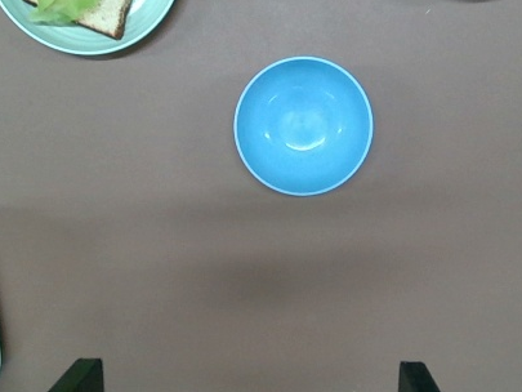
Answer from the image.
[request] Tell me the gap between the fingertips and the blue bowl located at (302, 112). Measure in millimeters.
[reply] 384 mm
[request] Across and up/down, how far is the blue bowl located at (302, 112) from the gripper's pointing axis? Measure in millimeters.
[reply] right: 28 mm; up: 104 mm
